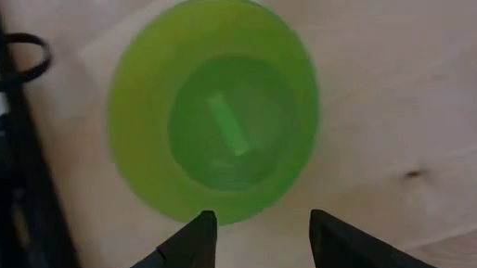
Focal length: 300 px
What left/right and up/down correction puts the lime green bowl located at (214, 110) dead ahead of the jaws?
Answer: Left: 25 millimetres / up: 24 millimetres
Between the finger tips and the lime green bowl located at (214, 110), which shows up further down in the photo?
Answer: The finger tips
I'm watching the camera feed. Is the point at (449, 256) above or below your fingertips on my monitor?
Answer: Below
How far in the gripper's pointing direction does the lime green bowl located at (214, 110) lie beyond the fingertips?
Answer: Around 104 millimetres
